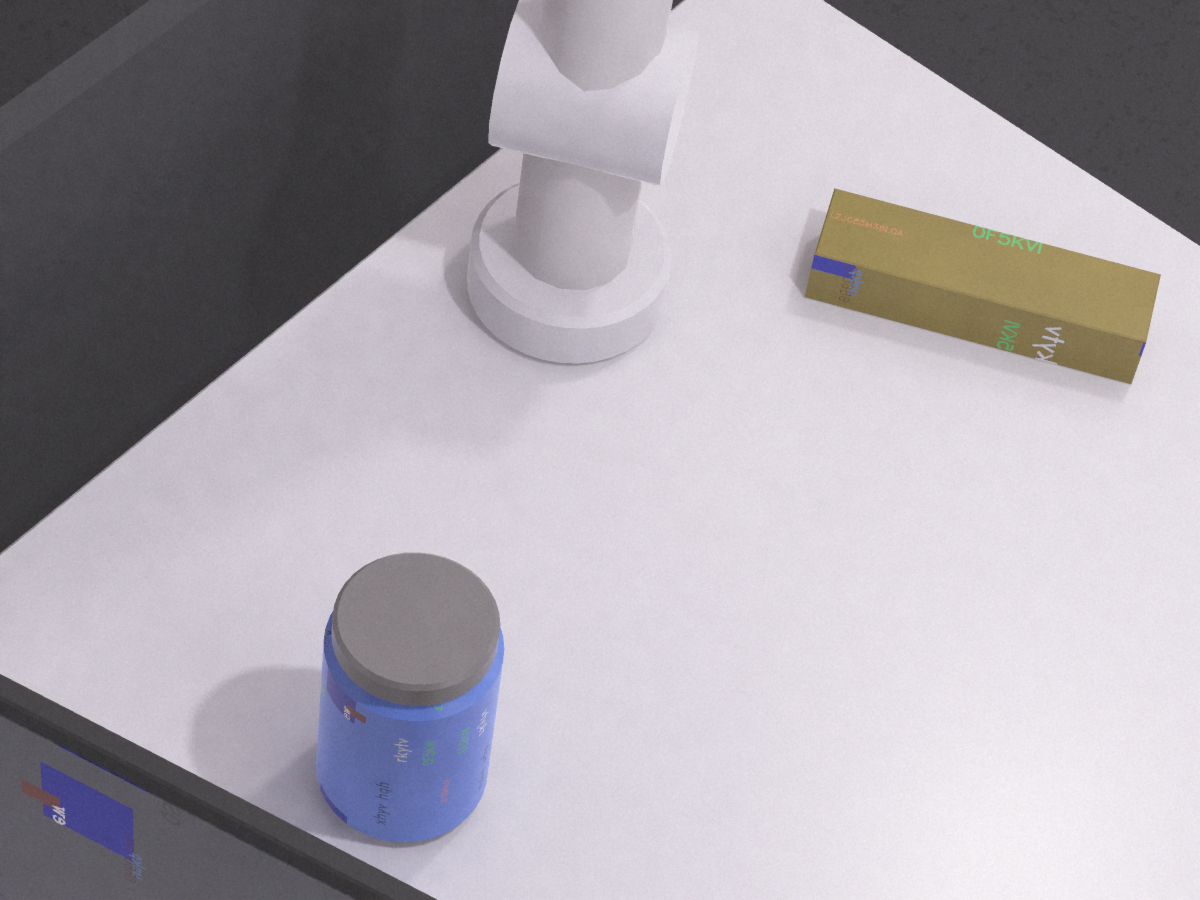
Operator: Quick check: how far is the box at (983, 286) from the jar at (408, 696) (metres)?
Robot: Approx. 0.43 m.
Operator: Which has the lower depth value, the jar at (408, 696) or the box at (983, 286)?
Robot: The jar.
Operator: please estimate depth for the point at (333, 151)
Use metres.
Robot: Approx. 1.84 m.
